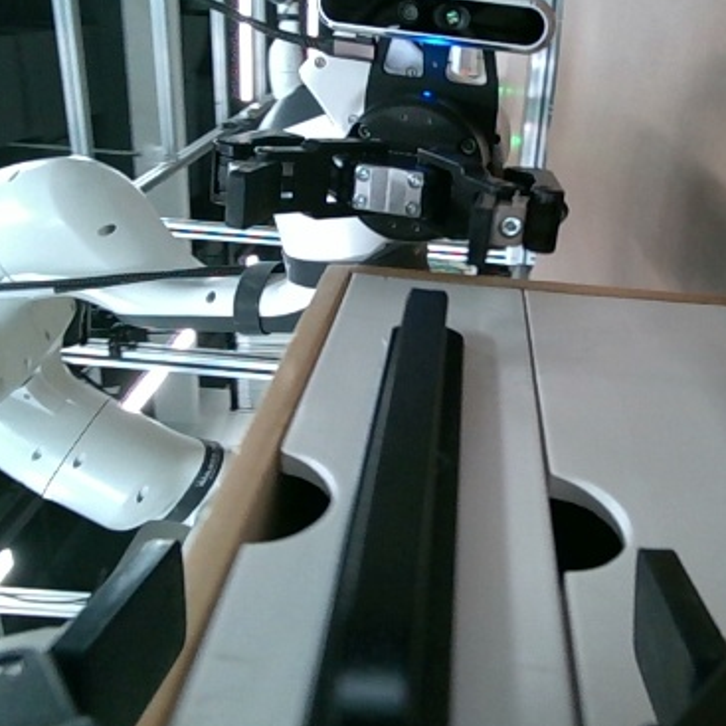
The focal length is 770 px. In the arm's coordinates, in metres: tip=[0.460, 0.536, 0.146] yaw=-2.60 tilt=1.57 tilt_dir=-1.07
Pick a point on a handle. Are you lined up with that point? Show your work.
Handle: at (392, 501)
Where the gripper would land if lowered straight down: (430, 563)
Error right in the image ~ 0.010 m (measured in the arm's xy plane; from this camera angle, the point appears left of the landing spot)
Error up in the image ~ 0.008 m
Image right, in the arm's axes = (cos(yaw), sin(yaw)) = (cos(-2.60), sin(-2.60)) = (-0.857, -0.516)
Image up, in the arm's axes = (-sin(yaw), cos(yaw)) = (0.516, -0.857)
Move = error right * image right + error up * image up = 0.010 * (-0.857, -0.516) + 0.008 * (0.516, -0.857) = (-0.004, -0.012) m
New position = tip + move = (0.460, 0.536) + (-0.004, -0.012) = (0.456, 0.524) m
Distance to move = sqrt((-0.004)**2 + (-0.012)**2) = 0.013 m
Lined up (within 0.02 m)? 0.013 < 0.02, so yes
